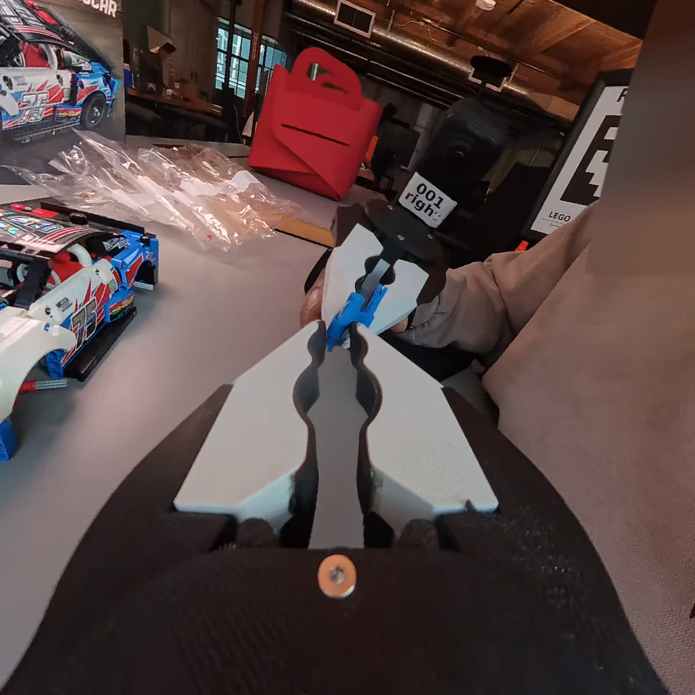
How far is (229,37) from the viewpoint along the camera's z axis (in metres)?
4.794

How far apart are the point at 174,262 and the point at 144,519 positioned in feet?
1.342

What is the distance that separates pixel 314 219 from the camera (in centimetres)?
72.6

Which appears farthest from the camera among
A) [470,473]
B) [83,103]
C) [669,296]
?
[83,103]

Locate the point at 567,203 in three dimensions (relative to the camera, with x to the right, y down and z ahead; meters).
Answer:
(0.454, -0.298, 0.690)

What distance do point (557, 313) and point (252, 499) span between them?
1.081 feet

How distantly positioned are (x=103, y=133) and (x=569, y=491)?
0.753 m

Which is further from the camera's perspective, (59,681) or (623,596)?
(623,596)

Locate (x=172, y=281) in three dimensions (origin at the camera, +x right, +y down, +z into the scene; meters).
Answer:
(-0.200, -0.075, 0.363)

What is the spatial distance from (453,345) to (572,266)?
0.141 metres

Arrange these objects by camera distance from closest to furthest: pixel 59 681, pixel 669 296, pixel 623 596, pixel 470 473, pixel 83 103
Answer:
pixel 59 681
pixel 470 473
pixel 623 596
pixel 669 296
pixel 83 103

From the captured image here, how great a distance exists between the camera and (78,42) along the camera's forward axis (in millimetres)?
436

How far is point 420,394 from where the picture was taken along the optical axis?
9.3 centimetres

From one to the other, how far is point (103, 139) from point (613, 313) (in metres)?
0.631

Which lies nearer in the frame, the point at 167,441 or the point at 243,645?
the point at 243,645

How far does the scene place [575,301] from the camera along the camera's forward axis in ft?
0.966

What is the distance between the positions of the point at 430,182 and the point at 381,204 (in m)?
0.039

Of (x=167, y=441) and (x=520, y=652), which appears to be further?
(x=167, y=441)

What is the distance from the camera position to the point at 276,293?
0.421 metres

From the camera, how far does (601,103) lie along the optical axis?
638mm

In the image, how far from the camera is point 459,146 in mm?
217

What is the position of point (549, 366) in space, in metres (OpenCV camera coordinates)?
(0.172, 0.017, 0.281)

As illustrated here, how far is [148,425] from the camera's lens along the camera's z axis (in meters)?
0.203
